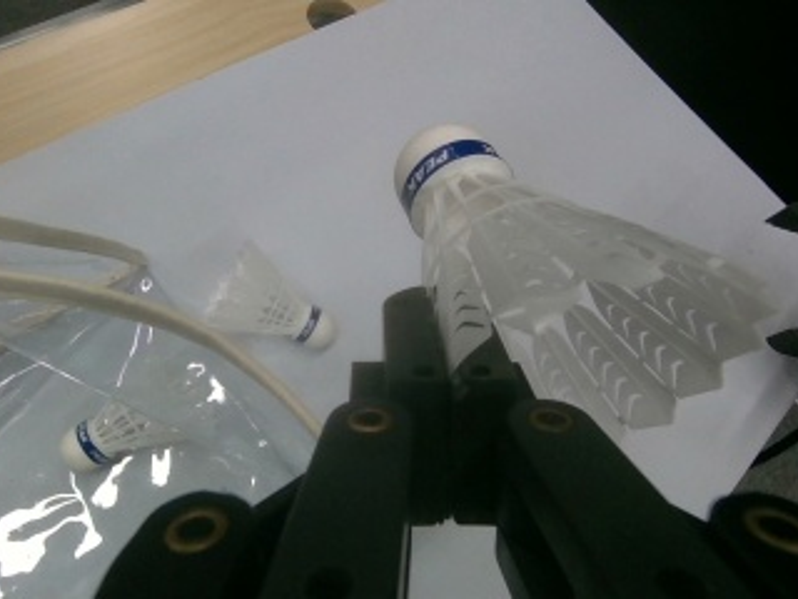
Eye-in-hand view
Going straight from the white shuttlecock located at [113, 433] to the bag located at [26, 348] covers 85 millimetres.
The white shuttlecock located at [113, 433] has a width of 29 millimetres.
